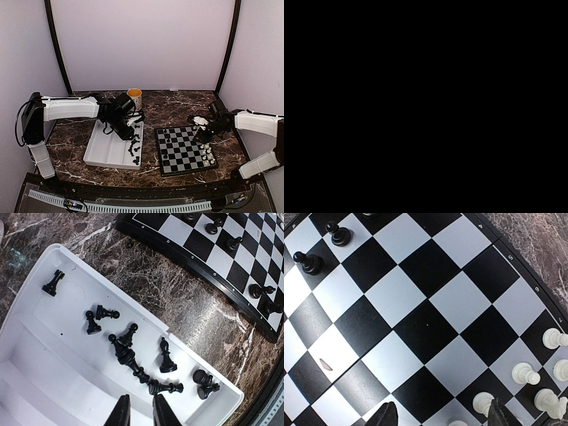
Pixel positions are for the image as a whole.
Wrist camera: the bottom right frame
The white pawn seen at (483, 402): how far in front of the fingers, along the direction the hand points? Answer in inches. 1.0
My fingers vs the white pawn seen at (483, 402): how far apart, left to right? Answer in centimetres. right 2.8
